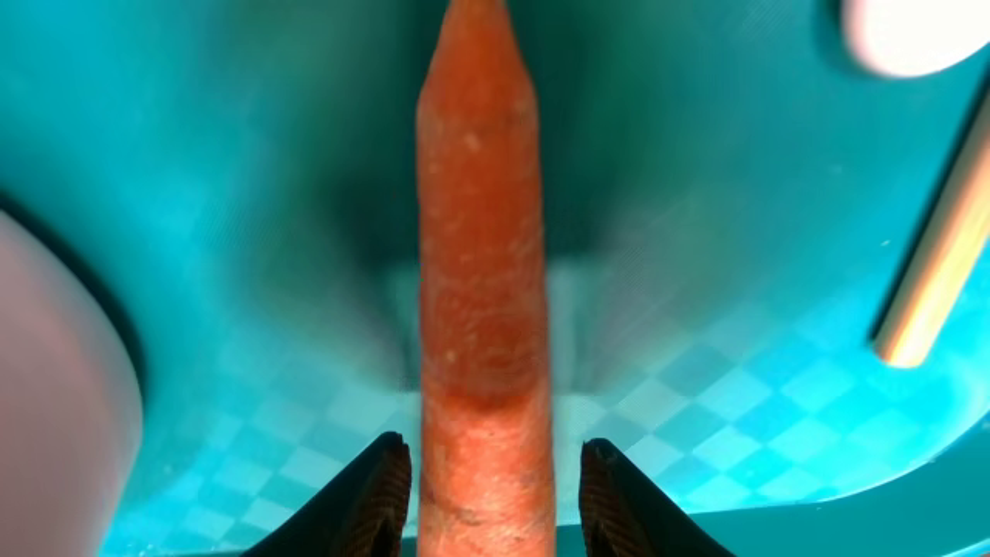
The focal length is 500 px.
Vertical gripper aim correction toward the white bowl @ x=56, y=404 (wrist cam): Up
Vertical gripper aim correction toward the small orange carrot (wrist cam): Up
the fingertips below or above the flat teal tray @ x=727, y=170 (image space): Below
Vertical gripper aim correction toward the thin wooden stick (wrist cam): Up
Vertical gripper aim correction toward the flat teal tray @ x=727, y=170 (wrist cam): Up
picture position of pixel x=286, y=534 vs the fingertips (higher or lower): Lower
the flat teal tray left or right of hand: Right
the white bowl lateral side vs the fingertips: Left
